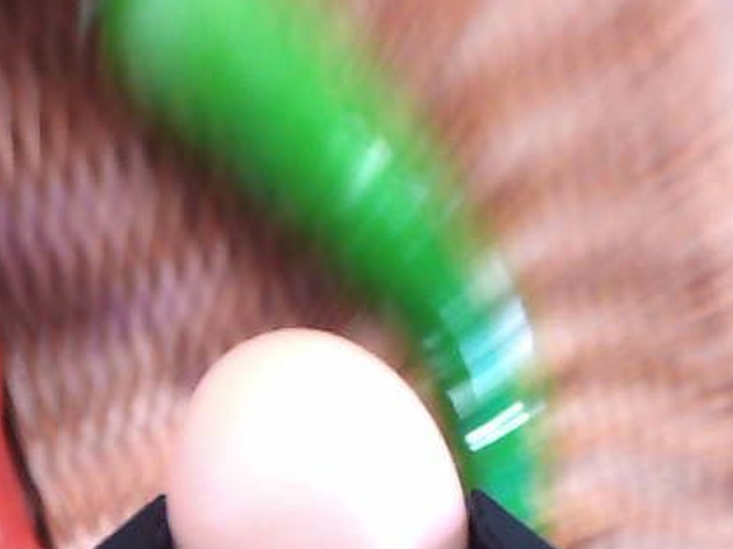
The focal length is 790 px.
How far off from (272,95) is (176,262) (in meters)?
0.05

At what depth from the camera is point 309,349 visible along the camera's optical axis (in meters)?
0.12

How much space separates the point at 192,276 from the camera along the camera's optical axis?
164mm

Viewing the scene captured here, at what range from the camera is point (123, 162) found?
0.517 ft

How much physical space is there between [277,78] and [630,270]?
0.313ft

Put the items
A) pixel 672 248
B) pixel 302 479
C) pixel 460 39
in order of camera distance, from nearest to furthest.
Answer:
pixel 302 479
pixel 460 39
pixel 672 248

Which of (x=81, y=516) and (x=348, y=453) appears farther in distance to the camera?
(x=81, y=516)

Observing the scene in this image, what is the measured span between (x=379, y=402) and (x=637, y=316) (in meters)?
0.10

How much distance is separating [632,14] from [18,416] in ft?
0.51

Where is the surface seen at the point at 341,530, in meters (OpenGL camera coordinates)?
(-0.003, -0.033, -0.102)

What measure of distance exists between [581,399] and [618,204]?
45mm

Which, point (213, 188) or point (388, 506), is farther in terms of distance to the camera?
point (213, 188)

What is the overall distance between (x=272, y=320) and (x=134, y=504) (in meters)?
0.05

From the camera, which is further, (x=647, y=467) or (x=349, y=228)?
(x=647, y=467)

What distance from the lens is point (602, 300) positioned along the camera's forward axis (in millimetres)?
182

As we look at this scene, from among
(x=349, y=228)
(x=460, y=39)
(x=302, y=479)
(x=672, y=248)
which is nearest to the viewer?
(x=302, y=479)

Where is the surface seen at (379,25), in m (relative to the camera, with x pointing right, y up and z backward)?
(0.003, 0.051, -0.166)

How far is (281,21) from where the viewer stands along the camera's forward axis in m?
0.14

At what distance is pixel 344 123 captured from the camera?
13.8 cm

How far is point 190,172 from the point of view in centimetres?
16.0

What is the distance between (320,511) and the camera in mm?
103

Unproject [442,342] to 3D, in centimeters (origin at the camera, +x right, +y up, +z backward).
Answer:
(1.5, -1.3, -15.4)

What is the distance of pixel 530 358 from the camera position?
178mm
